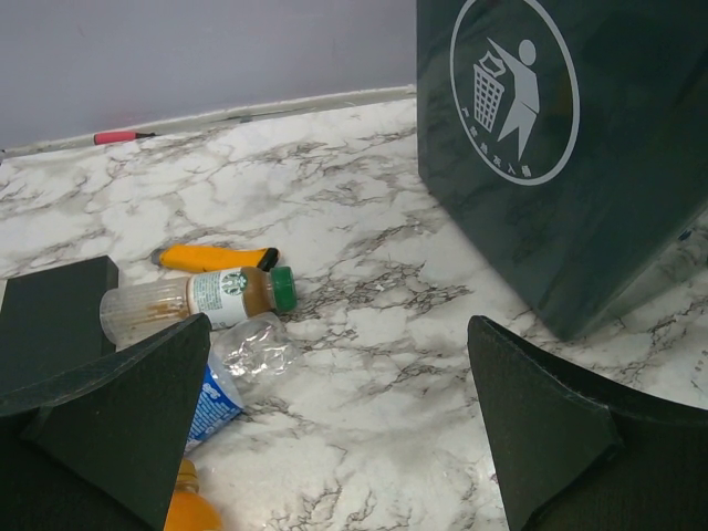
Operator: Say whether point (x=299, y=375) is located less than 10 inches from the camera that shot this. Answer yes or no.
Robot: no
Operator: Say whether point (x=340, y=34) is located less than 30 inches from the camera that shot this. Answer yes or no.
Robot: yes
Operator: Say whether point (x=82, y=512) is located less than 2 inches from the camera that shot this. Answer yes or no.
Robot: no
Operator: Say whether point (x=447, y=341) is located less than 30 inches from the camera that shot this. Answer yes or no.
Robot: yes
Operator: Say whether point (x=575, y=391) is located less than 6 inches from the camera that shot this. Answer yes or no.
Robot: yes
Operator: Say whether point (x=524, y=408) is located less than 2.7 inches from the camera that shot this. Answer yes or no.
Robot: no
Operator: How much distance separates the camera from point (x=170, y=137)? Use a full sentence.
Robot: From the lens, point (x=170, y=137) is about 23.3 inches away.
